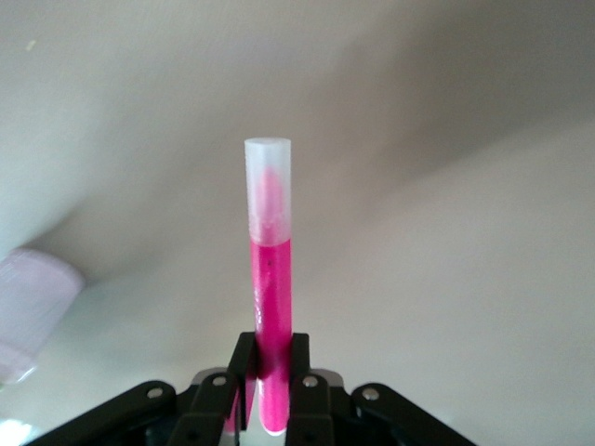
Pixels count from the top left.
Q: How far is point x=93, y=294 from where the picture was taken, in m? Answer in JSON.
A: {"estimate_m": 0.415}
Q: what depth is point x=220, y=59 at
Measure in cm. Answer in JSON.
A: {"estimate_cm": 19.4}
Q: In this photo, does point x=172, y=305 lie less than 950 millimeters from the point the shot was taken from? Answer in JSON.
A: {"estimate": true}
